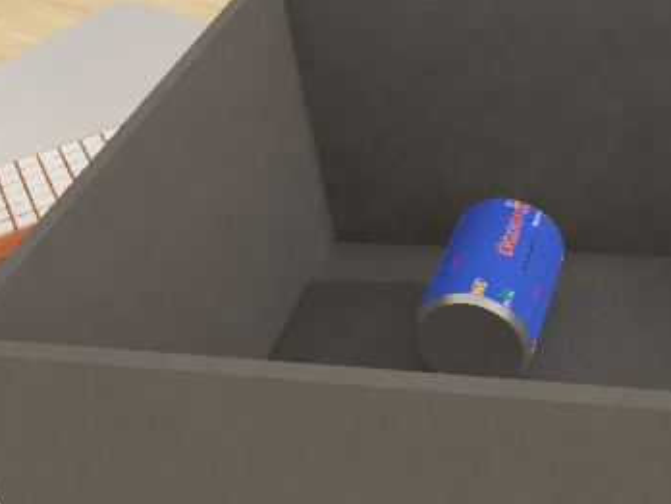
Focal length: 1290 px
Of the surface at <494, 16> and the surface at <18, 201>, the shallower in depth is the surface at <494, 16>.
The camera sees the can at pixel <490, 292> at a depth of 75.3 centimeters.
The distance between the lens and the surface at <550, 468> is 47.1 centimeters.
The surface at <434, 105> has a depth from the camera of 86.0 centimeters.
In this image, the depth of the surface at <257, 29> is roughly 81.5 centimeters.
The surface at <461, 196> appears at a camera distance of 89.5 centimeters.
